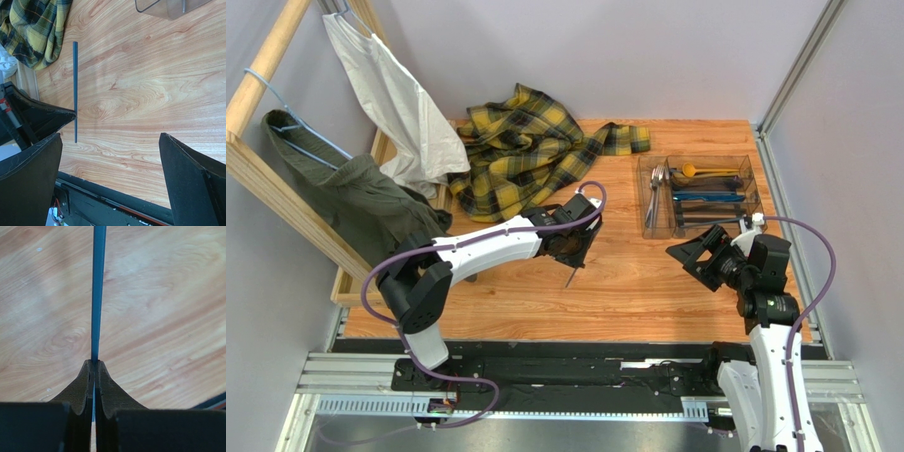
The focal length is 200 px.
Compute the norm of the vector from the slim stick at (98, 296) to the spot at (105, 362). About 11.3 centimetres
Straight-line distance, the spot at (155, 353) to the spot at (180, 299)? About 6.3 centimetres
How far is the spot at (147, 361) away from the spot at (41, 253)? About 15.4 centimetres
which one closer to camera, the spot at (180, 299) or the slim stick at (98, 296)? The slim stick at (98, 296)
